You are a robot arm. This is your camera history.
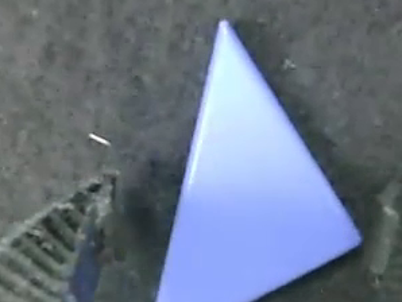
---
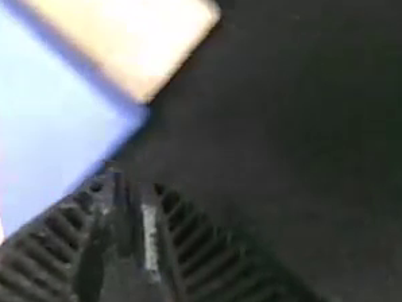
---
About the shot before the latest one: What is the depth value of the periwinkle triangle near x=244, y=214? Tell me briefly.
Around 12.6cm.
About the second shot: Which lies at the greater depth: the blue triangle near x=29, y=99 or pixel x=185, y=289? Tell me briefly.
The blue triangle near x=29, y=99.
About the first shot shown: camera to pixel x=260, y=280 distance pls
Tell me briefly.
12.8cm.
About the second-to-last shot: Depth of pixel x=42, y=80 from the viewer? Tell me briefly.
The camera is 13.5cm from pixel x=42, y=80.
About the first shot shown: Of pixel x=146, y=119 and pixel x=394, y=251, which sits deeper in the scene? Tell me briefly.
Pixel x=146, y=119 is the more distant one.
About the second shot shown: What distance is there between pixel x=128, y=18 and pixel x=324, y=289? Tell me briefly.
It comes to 8.9cm.
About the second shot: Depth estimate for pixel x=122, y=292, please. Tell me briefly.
Maybe 16.6cm.
